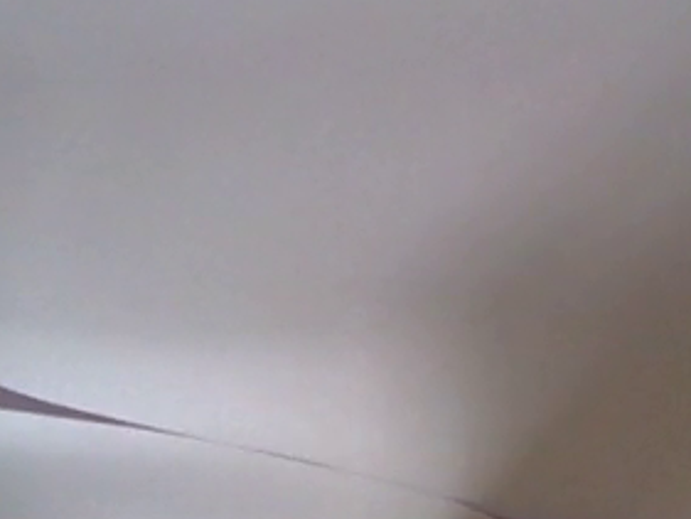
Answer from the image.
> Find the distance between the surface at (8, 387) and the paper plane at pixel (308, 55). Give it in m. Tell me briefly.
Estimated: 0.067 m.
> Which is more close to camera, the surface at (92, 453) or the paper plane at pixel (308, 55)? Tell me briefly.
The nearer one is the paper plane at pixel (308, 55).
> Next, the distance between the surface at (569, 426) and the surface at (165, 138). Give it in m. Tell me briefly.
It comes to 0.049 m.
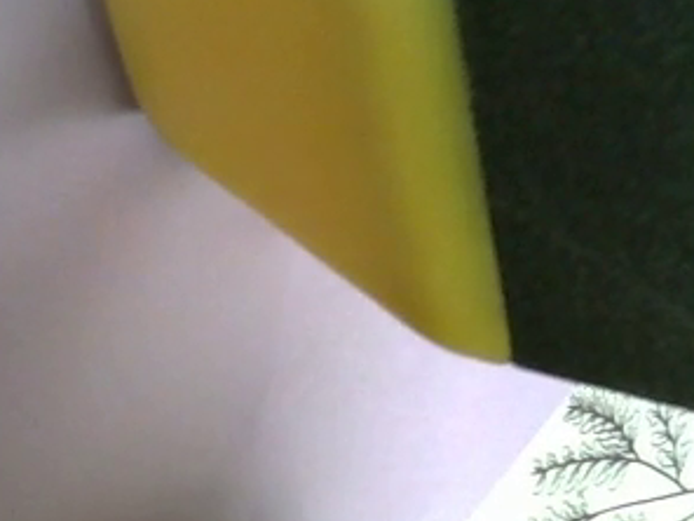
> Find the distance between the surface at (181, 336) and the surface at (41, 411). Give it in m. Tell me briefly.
Estimated: 0.015 m.
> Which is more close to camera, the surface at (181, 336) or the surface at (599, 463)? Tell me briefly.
The nearer one is the surface at (181, 336).
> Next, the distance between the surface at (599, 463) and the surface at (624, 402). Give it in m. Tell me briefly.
It comes to 0.010 m.
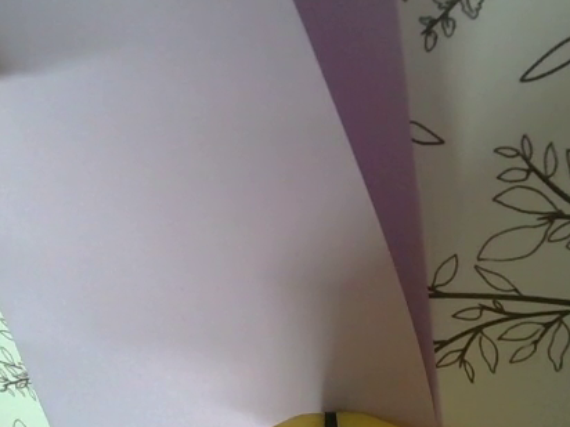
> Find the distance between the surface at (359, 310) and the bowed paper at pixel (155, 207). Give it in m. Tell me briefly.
Estimated: 0.037 m.
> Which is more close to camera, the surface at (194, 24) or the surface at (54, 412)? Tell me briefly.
The nearer one is the surface at (194, 24).
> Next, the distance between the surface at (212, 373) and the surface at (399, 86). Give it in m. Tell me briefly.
It comes to 0.063 m.
